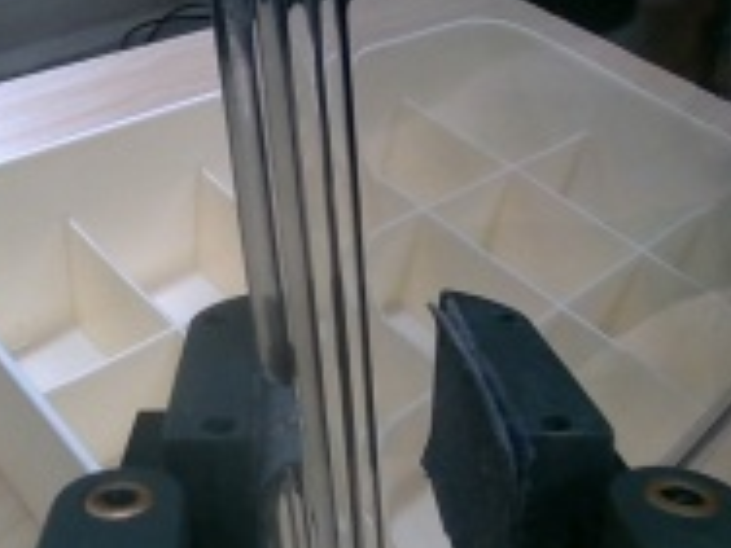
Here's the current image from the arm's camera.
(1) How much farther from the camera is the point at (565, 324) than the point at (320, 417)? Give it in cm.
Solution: 11.1 centimetres
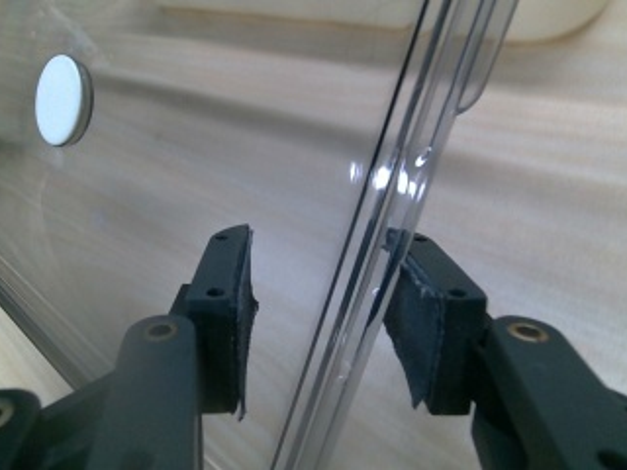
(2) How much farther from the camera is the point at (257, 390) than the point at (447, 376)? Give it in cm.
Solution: 6.1 centimetres
